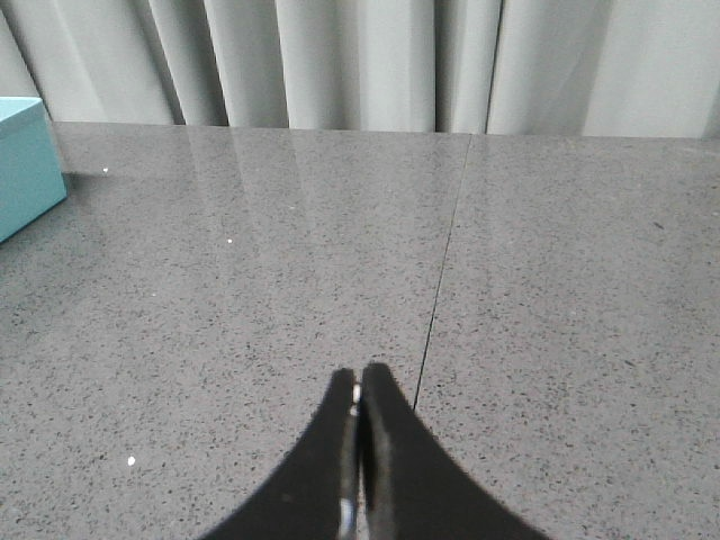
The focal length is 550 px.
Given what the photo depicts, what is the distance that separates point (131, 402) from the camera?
344mm

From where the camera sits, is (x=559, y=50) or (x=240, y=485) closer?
(x=240, y=485)

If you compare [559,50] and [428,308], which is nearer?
[428,308]

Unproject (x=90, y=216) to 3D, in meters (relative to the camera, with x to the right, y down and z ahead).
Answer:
(-0.262, -0.040, 0.549)

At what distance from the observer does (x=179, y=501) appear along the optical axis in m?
0.287

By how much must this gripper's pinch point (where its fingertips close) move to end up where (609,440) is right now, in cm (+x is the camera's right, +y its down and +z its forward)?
(13.2, 6.6, 18.2)

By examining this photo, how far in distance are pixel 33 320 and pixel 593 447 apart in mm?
392

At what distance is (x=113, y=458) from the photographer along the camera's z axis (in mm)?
311

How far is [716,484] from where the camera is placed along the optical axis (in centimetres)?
27.4

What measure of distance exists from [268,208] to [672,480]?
1.278ft

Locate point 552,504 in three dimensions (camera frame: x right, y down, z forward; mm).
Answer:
(95, 120, 272)

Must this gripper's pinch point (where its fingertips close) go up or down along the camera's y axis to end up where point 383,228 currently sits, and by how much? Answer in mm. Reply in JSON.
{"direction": "up", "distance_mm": 57}

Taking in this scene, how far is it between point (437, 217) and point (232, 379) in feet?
0.792

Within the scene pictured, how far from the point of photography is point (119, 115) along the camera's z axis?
0.764 m

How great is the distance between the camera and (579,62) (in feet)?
2.007

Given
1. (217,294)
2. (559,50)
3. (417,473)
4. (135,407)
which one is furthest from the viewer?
(559,50)

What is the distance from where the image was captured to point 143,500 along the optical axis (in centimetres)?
28.9

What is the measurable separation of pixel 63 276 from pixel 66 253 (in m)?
0.036

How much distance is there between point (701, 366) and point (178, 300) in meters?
0.357

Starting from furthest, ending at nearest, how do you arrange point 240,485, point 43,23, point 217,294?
1. point 43,23
2. point 217,294
3. point 240,485

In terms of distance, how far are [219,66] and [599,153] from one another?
0.457 meters

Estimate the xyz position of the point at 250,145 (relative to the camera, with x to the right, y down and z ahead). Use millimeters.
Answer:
(-128, -134, 670)

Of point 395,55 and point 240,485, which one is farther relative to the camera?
point 395,55

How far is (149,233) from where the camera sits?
514 mm

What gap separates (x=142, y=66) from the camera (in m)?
0.716

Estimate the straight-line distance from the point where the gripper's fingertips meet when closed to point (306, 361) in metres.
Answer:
0.251

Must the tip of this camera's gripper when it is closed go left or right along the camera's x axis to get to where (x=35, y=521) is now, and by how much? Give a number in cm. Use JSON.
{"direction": "left", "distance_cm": 16.6}
